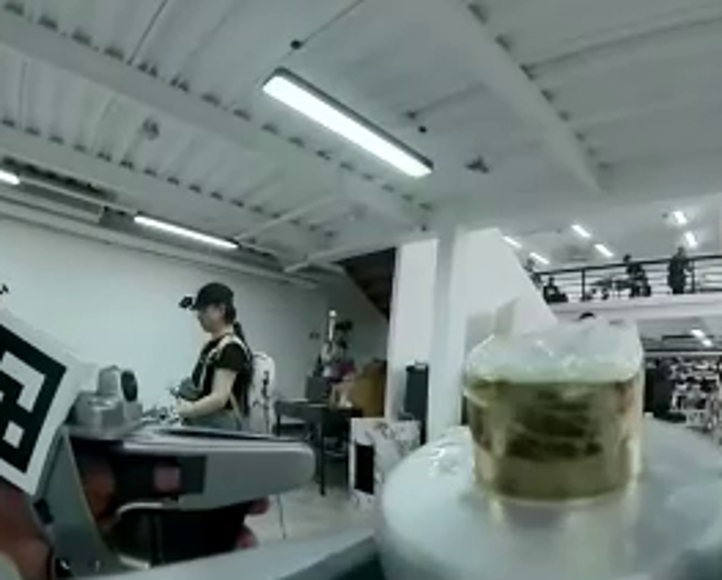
> Distance of the spot at pixel (363,465) from the lens?
Estimated at 3.81 m.
> How far does the spot at pixel (344,416) lie from the point of view of this shot?
Roughly 4.50 m from the viewpoint.
> camera-to-spot at pixel (421,243) minus camera-to-spot at pixel (566,182)?
Estimated 1.64 m.
> Nearer to camera: the spot at pixel (270,237), or the spot at pixel (426,333)?
It looks like the spot at pixel (426,333) is nearer.
> Can you tell if the spot at pixel (317,290) is more than 10 m away from the camera?
No
